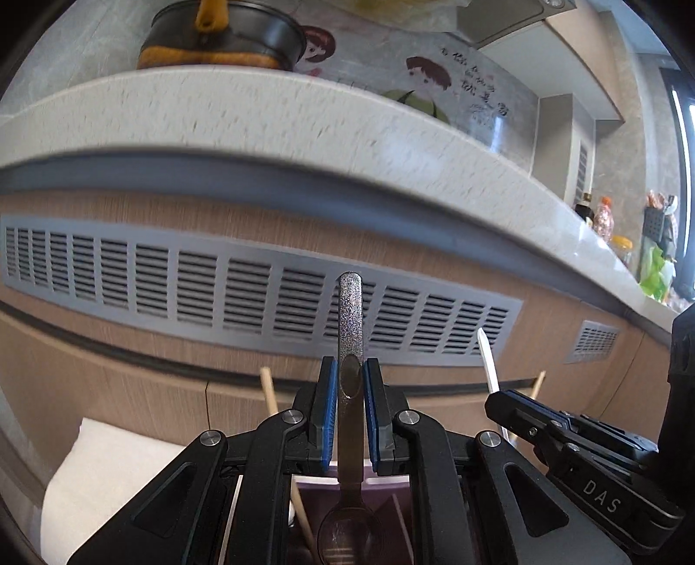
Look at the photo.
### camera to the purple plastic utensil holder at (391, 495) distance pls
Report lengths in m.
Looks like 0.135 m.

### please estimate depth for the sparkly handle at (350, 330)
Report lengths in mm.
Roughly 123 mm from the viewpoint.

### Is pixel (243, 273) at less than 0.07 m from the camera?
No

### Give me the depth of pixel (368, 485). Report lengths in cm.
The depth is 13.4 cm.

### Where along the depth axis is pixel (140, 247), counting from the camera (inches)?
That's 5.6 in.

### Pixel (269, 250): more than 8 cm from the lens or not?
Yes

